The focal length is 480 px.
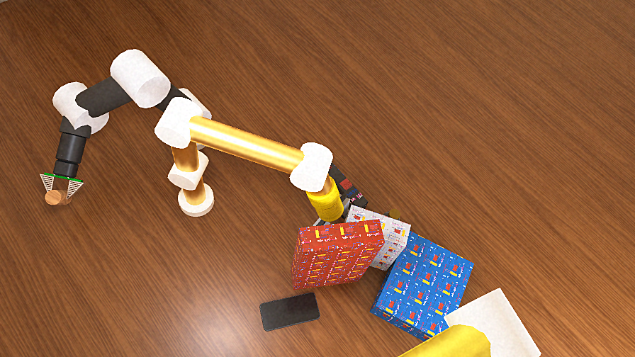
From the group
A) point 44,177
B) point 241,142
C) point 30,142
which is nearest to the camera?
point 241,142

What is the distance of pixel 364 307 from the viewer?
127.4cm

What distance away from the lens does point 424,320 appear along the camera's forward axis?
1.201m

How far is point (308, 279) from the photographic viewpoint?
1203 millimetres

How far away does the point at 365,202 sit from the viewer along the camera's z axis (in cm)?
131.7

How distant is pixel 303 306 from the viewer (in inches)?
49.19

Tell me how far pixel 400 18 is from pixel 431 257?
3.156 feet

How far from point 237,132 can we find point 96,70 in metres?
0.800

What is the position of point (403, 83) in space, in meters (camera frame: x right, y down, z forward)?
(0.297, -0.327, 1.651)

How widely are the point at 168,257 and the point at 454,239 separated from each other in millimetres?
809

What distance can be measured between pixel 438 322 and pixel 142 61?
953mm

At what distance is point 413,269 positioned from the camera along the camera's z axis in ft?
4.137

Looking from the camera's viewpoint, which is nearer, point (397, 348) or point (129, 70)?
point (129, 70)

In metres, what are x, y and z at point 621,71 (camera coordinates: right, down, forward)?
(1.145, -0.401, 1.800)

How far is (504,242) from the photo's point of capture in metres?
1.411

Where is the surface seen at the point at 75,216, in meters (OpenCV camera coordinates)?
(-0.658, 0.103, 1.301)

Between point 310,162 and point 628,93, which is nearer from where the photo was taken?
point 310,162

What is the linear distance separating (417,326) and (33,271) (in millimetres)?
984

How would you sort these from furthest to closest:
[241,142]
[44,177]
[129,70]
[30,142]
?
[30,142], [44,177], [129,70], [241,142]

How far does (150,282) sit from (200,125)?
1.624 feet

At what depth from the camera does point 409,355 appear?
0.711 m

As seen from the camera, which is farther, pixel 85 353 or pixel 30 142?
pixel 30 142

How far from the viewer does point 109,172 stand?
4.504 feet
